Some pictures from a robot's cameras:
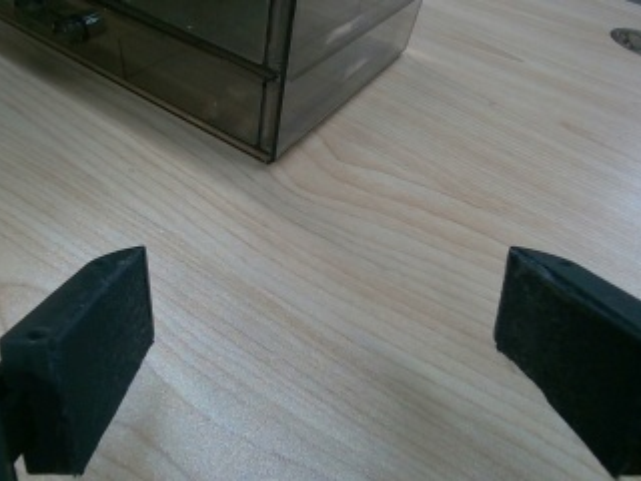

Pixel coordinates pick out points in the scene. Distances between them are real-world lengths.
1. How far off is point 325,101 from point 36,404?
15.4 cm
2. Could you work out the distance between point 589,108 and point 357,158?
14.9 cm
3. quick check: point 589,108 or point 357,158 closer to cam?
point 357,158
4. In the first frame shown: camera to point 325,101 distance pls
18.3 cm
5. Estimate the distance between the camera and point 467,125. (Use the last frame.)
21.4 cm
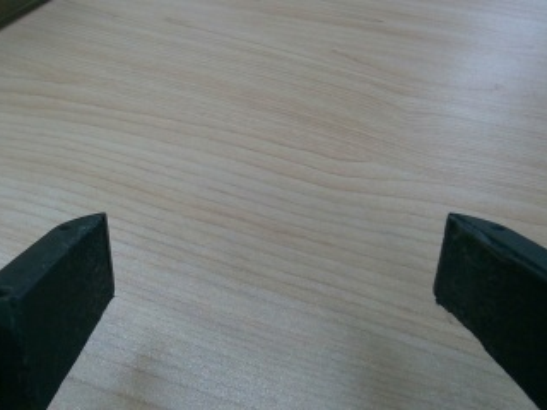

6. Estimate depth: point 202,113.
18.4 cm
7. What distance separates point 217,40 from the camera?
23.4 cm
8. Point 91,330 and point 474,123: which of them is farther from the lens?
point 474,123
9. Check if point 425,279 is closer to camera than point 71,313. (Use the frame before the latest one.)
no
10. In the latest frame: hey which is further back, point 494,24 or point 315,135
point 494,24
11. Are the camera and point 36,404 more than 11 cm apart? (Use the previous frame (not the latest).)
no
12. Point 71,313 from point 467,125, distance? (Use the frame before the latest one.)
19.7 cm
